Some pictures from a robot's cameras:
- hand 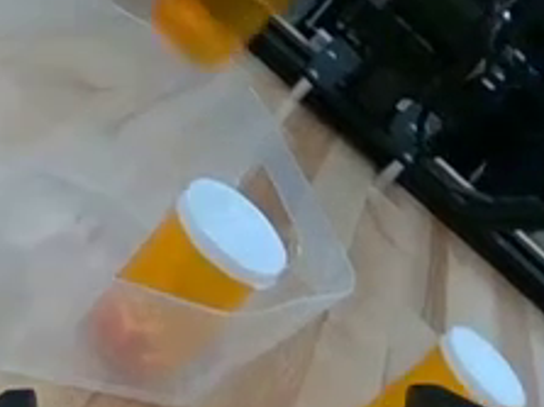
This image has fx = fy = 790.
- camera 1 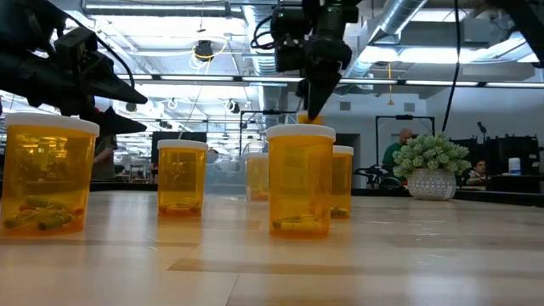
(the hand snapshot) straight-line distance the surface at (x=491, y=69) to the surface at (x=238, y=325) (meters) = 0.488
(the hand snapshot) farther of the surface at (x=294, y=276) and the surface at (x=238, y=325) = surface at (x=294, y=276)
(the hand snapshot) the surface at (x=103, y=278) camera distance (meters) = 0.229
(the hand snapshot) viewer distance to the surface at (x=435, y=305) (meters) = 0.578
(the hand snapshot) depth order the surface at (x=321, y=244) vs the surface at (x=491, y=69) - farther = surface at (x=491, y=69)
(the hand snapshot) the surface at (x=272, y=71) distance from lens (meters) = 0.731
